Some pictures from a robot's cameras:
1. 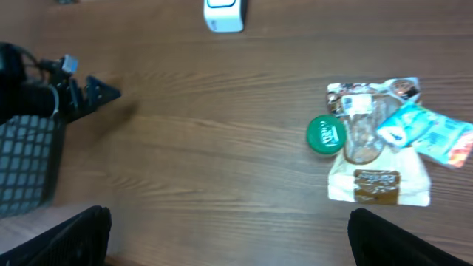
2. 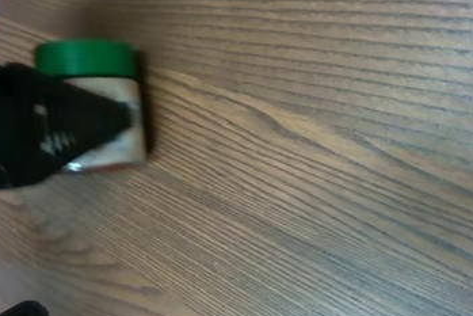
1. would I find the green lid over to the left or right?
left
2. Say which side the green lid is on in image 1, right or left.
right
